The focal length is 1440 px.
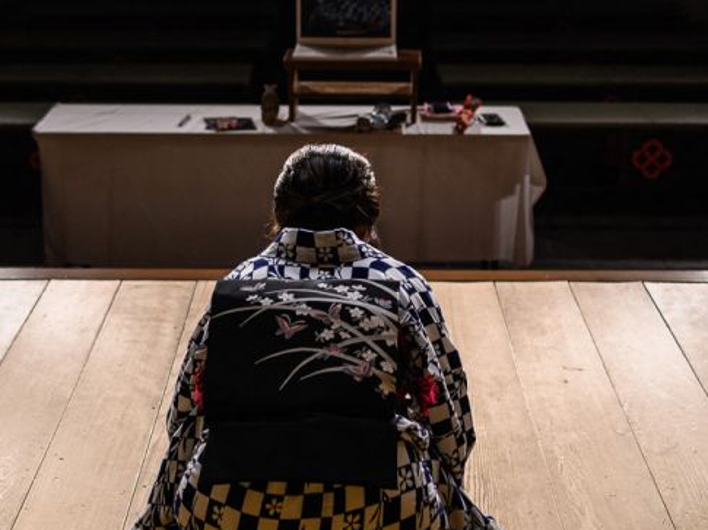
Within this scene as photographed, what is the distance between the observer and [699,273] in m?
4.43

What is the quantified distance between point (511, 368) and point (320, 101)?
3.44 meters

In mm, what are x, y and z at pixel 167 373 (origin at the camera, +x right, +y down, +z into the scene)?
(-474, 274, 3671)

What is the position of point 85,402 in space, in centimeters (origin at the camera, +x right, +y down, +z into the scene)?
(-65, 33, 349)

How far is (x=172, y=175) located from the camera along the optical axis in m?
5.03

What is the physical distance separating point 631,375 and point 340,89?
185 cm

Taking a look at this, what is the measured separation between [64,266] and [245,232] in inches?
25.8

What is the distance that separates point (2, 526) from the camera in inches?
115

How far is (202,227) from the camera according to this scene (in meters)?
5.05

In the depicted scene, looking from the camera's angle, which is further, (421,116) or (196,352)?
(421,116)

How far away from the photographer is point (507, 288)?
14.2 ft

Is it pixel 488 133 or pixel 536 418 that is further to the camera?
pixel 488 133

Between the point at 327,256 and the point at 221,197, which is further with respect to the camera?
the point at 221,197

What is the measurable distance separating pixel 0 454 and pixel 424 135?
2184 millimetres

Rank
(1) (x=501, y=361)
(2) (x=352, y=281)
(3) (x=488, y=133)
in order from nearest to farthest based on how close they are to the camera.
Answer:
(2) (x=352, y=281), (1) (x=501, y=361), (3) (x=488, y=133)

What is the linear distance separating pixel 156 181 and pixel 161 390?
1614mm

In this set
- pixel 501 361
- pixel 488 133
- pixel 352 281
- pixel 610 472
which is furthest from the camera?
pixel 488 133

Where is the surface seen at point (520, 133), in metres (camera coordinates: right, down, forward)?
(0.57, -0.45, 4.97)

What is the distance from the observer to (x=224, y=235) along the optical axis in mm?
5056

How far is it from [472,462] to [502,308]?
1006 millimetres

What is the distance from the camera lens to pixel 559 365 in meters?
3.75

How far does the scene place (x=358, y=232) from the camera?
2632mm

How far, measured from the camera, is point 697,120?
622 cm
